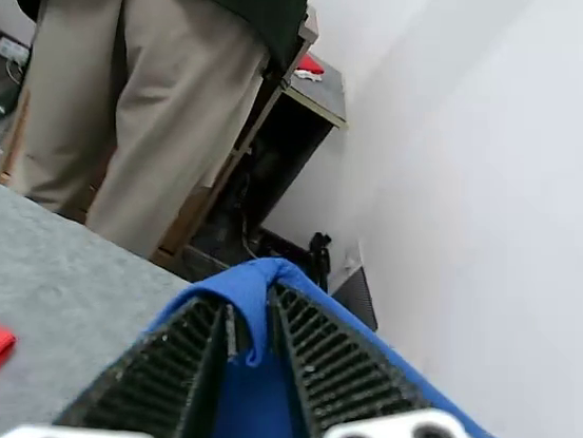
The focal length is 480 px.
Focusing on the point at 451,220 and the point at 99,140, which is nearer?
the point at 99,140

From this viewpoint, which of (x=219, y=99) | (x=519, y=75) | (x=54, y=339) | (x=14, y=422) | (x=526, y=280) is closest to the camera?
(x=14, y=422)

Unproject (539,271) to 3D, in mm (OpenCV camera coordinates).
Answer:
(461, 98, 914)

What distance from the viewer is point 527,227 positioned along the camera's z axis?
3.176 ft

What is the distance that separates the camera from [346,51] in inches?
57.94

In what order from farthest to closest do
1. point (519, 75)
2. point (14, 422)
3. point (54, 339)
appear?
point (519, 75)
point (54, 339)
point (14, 422)

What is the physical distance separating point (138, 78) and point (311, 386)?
0.72 meters

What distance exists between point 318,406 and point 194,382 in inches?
0.94

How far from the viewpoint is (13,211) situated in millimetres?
602

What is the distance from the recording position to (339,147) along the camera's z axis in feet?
5.37

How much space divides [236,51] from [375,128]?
0.86 metres

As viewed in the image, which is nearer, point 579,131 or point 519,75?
point 579,131

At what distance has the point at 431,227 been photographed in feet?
3.94

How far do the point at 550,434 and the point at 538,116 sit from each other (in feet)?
2.03

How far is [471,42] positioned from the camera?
4.211 ft

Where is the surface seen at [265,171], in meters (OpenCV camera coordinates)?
(-0.083, -0.149, 1.492)

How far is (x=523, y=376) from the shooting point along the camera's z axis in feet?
2.87

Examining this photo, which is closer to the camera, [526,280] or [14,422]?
[14,422]

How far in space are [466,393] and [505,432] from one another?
0.11 metres

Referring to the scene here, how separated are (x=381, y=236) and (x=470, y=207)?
1.005ft

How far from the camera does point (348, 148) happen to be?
1594 mm

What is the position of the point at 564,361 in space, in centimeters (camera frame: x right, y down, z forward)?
(45.5, 23.7, 82.2)

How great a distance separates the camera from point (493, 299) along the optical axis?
0.98m
